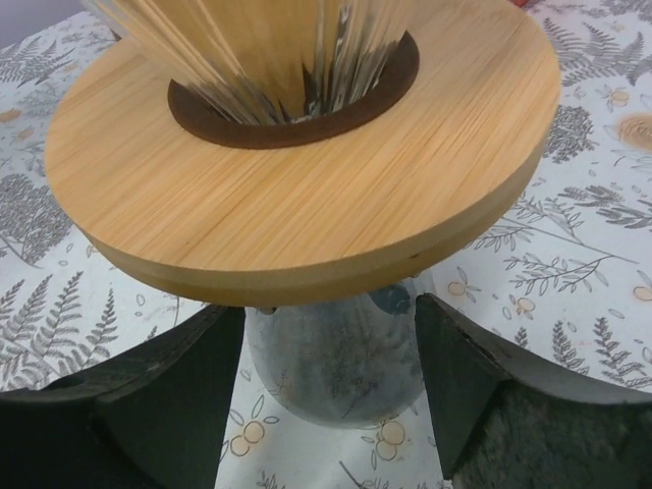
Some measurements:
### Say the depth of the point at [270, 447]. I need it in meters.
0.188 meters.

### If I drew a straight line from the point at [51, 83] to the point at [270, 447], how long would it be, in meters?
0.421 meters.

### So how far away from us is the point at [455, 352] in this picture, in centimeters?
9.9 centimeters.

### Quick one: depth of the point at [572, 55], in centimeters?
34.2 centimeters.

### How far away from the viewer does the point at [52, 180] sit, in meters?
0.091 meters.

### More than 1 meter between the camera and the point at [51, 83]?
No.

